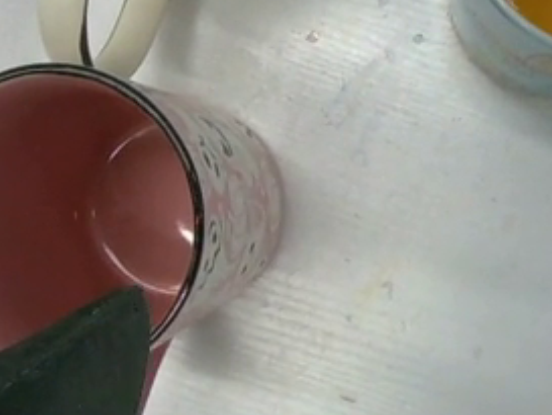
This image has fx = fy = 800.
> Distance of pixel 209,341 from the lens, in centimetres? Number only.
34.0
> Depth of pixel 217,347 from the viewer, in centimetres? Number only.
34.0
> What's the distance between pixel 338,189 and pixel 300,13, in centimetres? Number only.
7.4
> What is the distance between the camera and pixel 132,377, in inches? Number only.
5.5
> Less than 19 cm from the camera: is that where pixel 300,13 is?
no
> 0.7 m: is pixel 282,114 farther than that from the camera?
no
